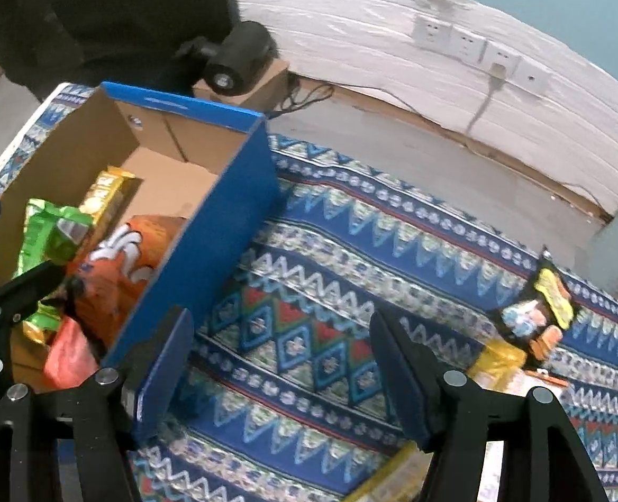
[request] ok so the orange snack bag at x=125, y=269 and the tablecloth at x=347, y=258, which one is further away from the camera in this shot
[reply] The tablecloth
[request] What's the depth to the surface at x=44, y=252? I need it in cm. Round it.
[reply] Around 23 centimeters
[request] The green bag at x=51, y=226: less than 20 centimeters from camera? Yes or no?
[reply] No
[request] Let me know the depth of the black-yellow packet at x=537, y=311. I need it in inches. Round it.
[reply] Around 9 inches
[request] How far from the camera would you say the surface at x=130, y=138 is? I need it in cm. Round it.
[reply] Around 36 centimeters
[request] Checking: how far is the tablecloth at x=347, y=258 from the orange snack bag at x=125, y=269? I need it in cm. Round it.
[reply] Around 19 centimeters
